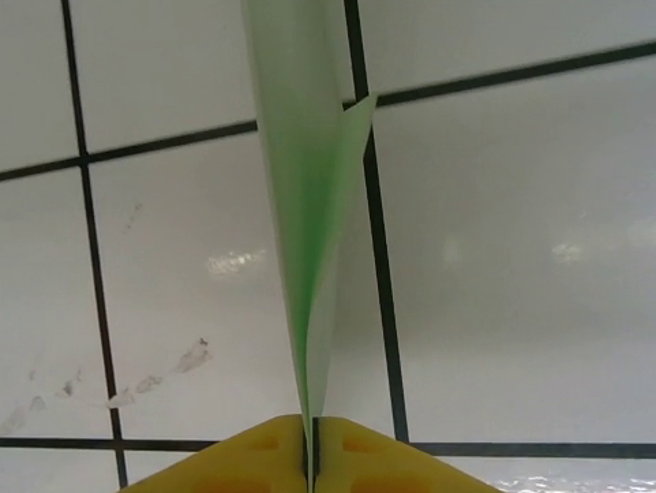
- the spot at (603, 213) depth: 140 millimeters
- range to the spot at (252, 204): 167 millimeters
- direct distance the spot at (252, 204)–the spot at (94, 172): 61 millimeters
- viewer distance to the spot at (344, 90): 157 millimeters
